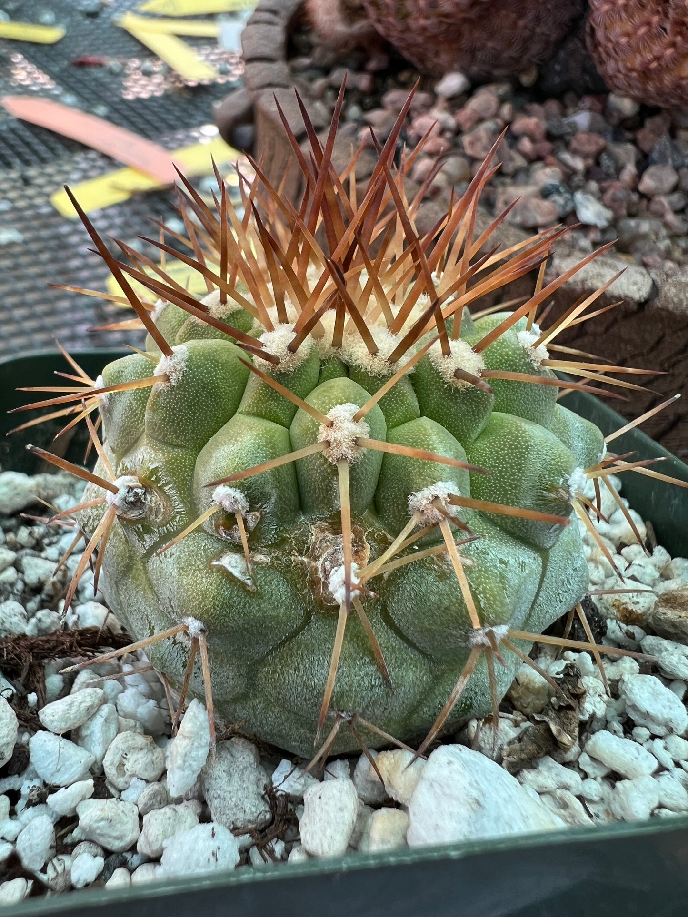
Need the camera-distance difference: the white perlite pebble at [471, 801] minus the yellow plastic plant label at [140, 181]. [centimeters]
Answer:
roughly -20.5 centimeters
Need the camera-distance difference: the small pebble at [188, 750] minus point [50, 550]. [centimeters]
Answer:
roughly -5.4 centimeters
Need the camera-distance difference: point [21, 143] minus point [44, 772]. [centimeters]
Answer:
roughly 19.6 centimeters
